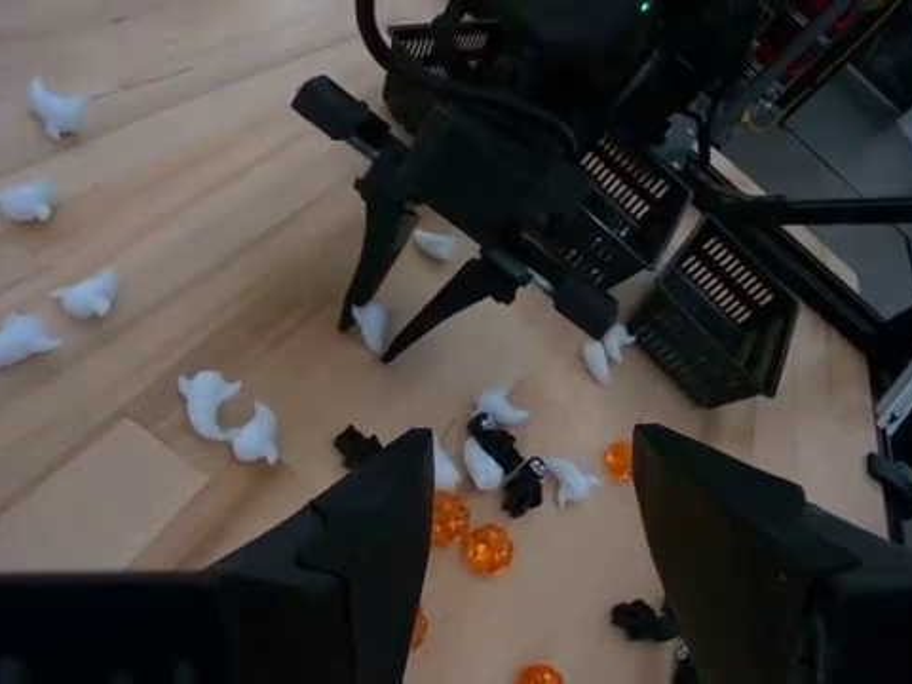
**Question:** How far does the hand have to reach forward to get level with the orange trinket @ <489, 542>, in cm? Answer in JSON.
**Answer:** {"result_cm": 14.8}

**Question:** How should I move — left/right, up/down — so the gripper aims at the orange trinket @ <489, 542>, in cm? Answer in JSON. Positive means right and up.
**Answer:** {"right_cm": -1.0, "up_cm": -13.2}

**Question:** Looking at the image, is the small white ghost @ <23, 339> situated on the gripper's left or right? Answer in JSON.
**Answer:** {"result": "left"}

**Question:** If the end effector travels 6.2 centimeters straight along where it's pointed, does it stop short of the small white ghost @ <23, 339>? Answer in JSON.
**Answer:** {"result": true}

